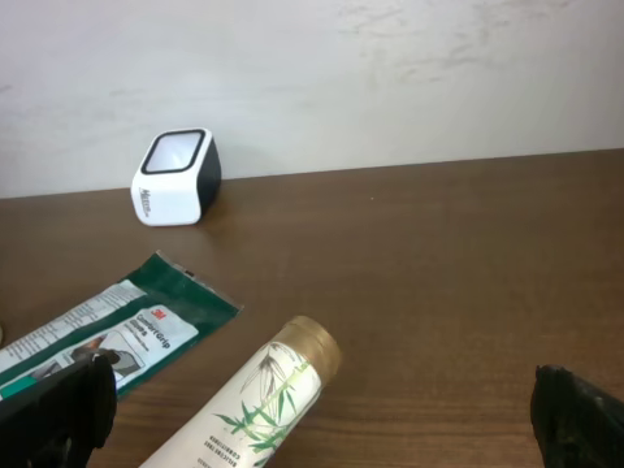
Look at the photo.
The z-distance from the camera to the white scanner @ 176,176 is 0.516m.
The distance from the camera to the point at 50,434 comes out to 0.077m.
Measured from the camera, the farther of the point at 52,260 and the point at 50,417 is the point at 52,260.
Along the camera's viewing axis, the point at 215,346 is 0.345m out.
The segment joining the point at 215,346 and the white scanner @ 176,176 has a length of 0.252m.
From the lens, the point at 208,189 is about 0.557m away.
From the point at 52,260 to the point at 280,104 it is 0.353m.
